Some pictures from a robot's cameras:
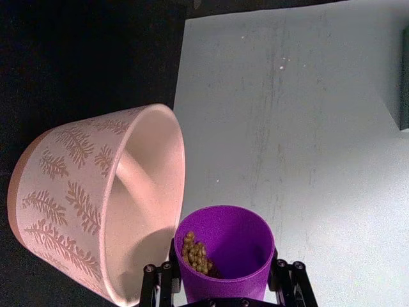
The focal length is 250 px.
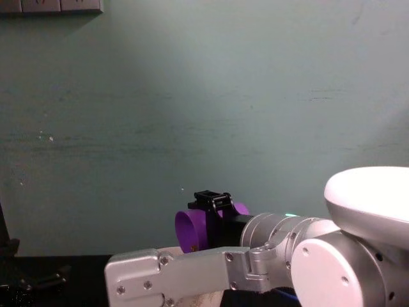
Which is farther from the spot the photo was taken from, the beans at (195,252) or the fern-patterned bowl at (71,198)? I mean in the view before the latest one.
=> the beans
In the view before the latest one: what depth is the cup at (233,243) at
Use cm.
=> 15.7 centimetres
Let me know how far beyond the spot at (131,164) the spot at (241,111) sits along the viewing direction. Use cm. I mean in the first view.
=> 46.1 centimetres
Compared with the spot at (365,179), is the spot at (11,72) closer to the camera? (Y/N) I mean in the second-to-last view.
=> Y
